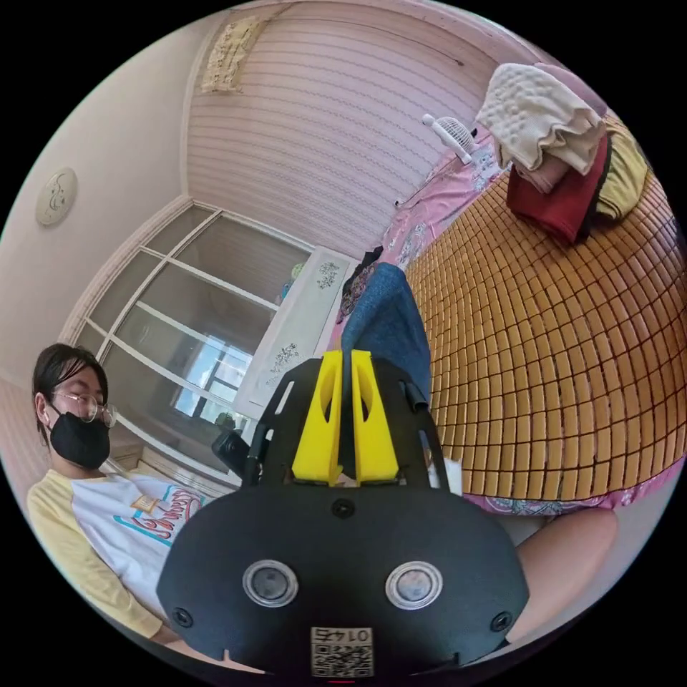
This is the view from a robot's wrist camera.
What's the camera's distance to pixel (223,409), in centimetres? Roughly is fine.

139 centimetres

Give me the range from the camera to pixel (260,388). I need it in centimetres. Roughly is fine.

141 centimetres

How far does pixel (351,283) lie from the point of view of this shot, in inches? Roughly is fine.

66 inches

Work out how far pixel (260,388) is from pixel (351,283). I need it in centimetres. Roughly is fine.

113 centimetres

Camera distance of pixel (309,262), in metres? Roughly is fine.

1.97 metres

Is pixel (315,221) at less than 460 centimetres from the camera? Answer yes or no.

Yes

